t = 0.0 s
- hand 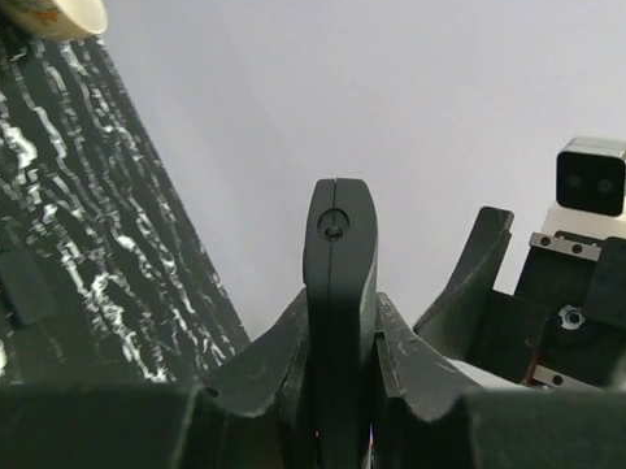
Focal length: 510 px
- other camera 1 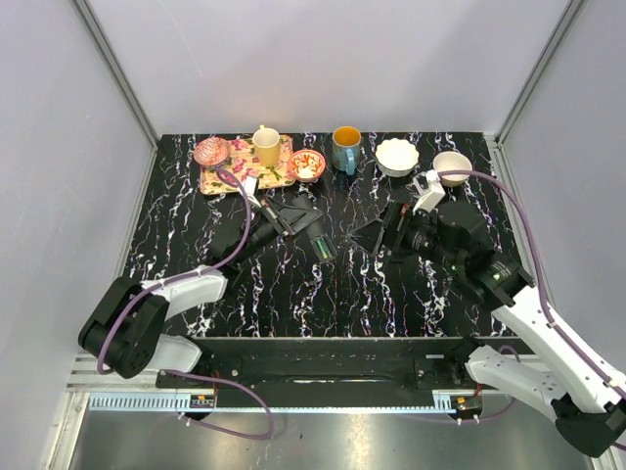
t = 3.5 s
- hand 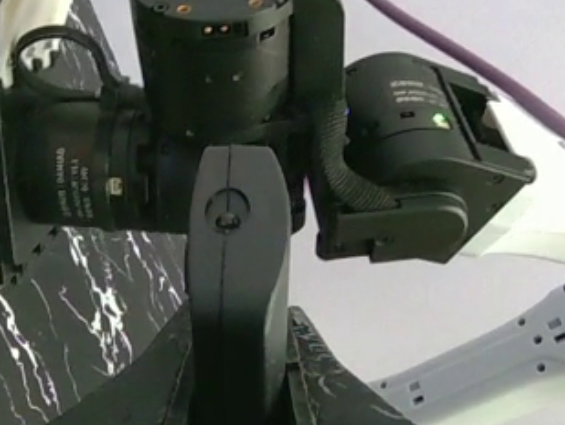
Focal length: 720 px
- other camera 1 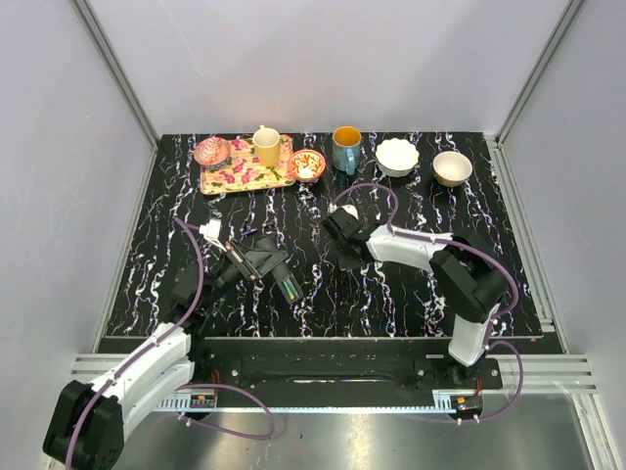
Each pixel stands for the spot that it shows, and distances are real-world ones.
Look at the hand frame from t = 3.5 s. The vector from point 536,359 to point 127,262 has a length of 13.5 in.
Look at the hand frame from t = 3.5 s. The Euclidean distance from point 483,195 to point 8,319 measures 11.6 in.
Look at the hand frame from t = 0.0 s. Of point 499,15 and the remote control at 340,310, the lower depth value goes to the remote control at 340,310.
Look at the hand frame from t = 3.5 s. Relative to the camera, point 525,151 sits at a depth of 11.8 in.
